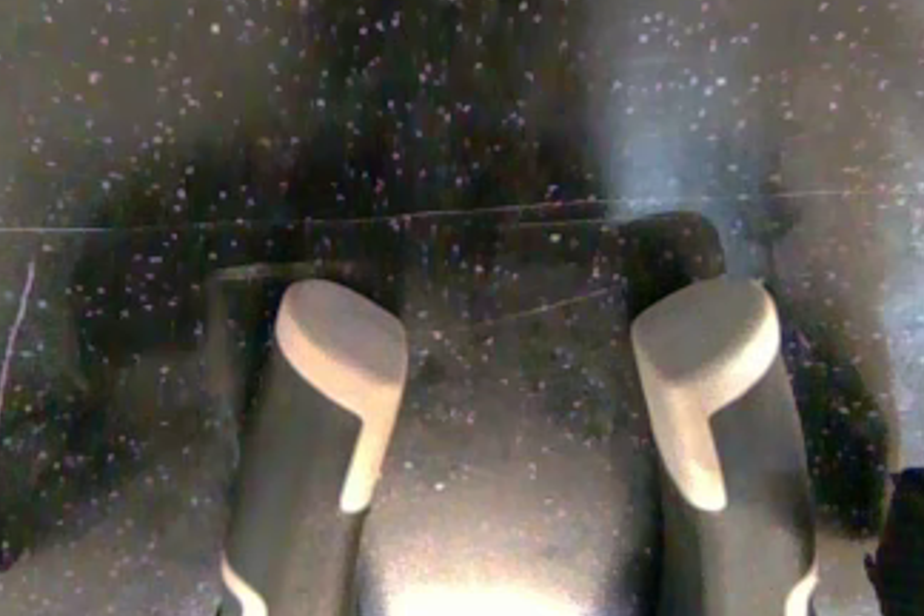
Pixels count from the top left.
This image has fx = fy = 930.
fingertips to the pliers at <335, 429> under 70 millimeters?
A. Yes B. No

A

